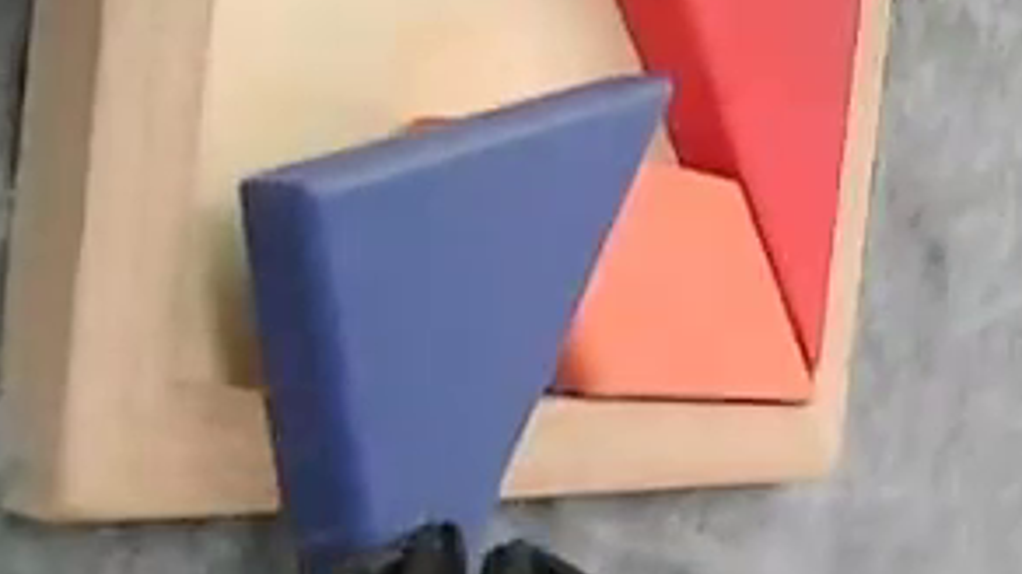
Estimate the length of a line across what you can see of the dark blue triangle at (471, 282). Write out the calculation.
Real size: about 3.3 cm
Edges: (445, 119), (503, 475)
Size in pixels = sqrt((503 - 445)^2 + (475 - 119)^2) = 361 px
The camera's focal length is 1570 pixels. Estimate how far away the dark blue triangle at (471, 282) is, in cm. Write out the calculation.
Depth = focal length * real size / size in pixels = 1570 * 3.3 / 361 = 14.4 cm
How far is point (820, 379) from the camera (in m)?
0.204
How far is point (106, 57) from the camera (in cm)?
11.2
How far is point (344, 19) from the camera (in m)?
0.139
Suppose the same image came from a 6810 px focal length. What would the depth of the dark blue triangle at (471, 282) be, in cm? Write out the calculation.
Depth = focal length * real size / size in pixels = 6810 * 3.3 / 361 = 62.3 cm
